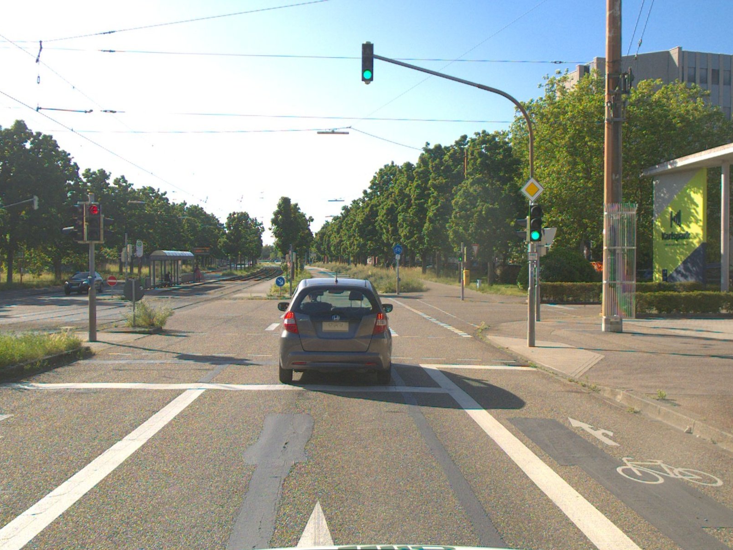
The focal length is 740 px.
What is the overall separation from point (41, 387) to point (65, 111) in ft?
36.8

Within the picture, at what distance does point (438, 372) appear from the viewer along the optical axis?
41.0 feet

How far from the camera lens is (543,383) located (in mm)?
11418

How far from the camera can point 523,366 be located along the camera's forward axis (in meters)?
13.7

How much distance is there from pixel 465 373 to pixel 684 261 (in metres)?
41.3

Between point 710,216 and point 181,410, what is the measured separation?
171 feet

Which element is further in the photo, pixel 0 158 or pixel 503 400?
pixel 0 158

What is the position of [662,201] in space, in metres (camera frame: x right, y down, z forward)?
(20.20, -4.77, 50.77)

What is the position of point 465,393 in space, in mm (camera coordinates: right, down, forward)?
(1367, 1559, 10210)

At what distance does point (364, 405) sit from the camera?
915cm

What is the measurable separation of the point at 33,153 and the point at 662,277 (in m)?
52.8

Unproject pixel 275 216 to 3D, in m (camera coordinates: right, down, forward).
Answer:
(-6.84, -4.19, 55.16)

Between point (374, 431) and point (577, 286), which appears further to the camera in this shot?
point (577, 286)

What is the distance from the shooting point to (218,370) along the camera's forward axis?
39.8 ft

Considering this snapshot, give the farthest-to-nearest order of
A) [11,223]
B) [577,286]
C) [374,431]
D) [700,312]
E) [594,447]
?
[11,223]
[577,286]
[700,312]
[374,431]
[594,447]

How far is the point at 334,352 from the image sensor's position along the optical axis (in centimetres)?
1023

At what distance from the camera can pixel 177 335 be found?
1934cm

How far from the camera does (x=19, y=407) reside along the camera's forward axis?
8.74 meters

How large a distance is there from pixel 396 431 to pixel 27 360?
7312 millimetres

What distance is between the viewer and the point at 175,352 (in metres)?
15.0

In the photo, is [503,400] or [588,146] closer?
[503,400]

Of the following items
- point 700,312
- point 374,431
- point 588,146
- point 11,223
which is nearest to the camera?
point 374,431

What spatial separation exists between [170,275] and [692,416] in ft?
194
